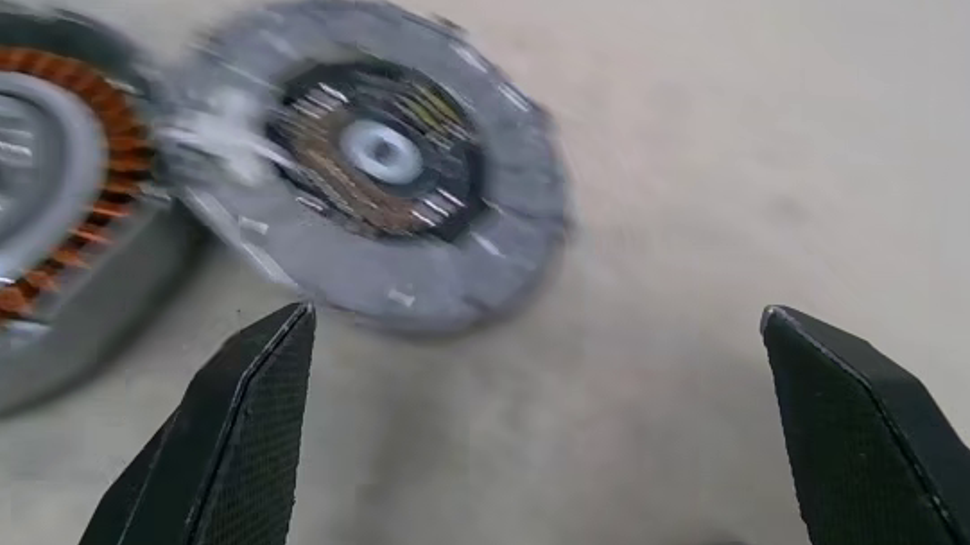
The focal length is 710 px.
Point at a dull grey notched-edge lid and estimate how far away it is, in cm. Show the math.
Location: (352, 146)
Endpoints: (221, 23), (521, 304)
Size in pixels = √((521 − 221)² + (304 − 23)²) = 411 px
True size ≈ 9.6 cm
Distance from the camera = focal length × true size / size in pixels = 710 × 9.6 / 411 = 16.6 cm
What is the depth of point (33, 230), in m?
0.129
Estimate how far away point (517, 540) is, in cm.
13.1
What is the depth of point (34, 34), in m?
0.154
